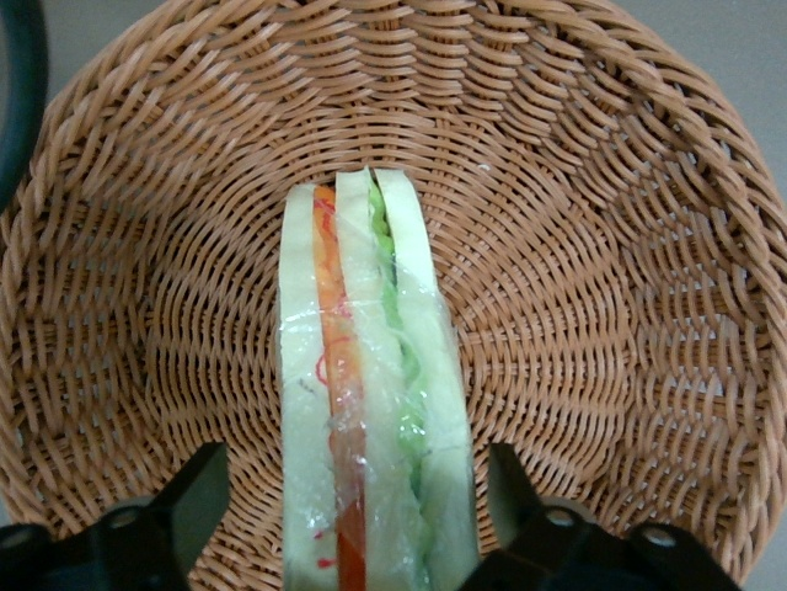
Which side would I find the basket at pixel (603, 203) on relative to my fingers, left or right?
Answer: right
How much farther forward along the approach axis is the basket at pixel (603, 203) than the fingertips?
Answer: The basket at pixel (603, 203): 4.1 centimetres.
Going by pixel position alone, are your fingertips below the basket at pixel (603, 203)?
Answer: Yes.
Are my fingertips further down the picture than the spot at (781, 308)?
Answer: Yes.
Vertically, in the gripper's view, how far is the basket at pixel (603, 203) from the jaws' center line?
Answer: 8.6 centimetres up in the tool frame.
